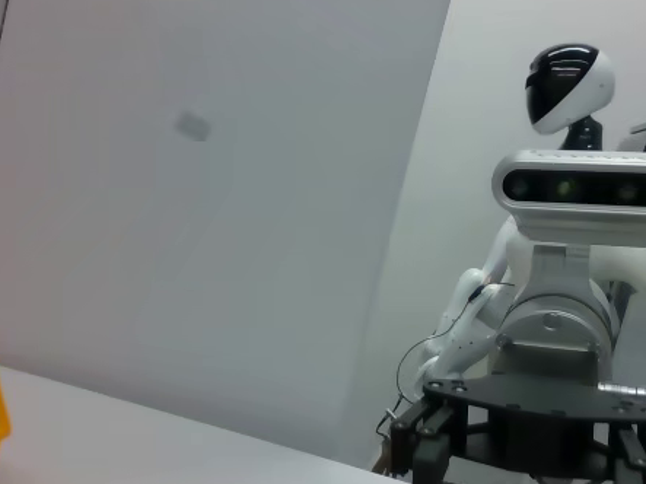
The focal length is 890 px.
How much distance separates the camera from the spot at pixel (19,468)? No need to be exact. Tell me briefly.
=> It's about 24 in away.
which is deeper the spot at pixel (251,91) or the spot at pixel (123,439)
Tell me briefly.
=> The spot at pixel (251,91).
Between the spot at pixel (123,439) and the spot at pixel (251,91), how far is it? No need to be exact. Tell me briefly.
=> approx 13 in
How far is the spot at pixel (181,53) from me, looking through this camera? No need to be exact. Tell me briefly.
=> It's about 33 in away.
